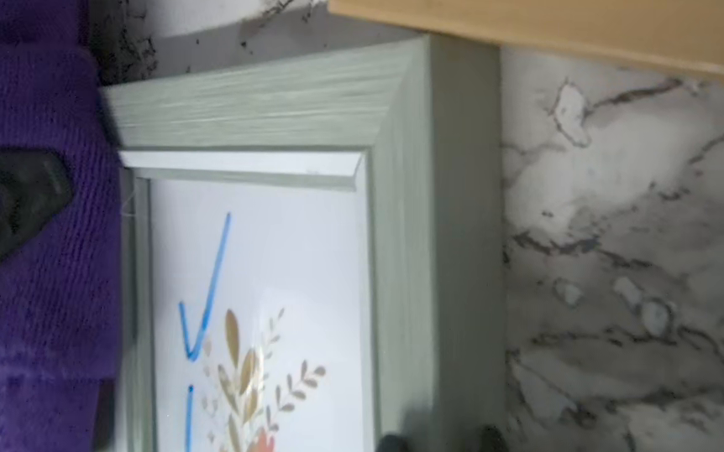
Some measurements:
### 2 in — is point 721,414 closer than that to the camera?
no

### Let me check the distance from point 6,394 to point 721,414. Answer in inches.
7.2 in

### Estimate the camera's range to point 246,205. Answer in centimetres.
14.5 cm

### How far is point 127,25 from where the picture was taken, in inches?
7.3 in

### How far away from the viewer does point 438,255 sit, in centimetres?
9.2 cm

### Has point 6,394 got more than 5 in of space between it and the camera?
yes

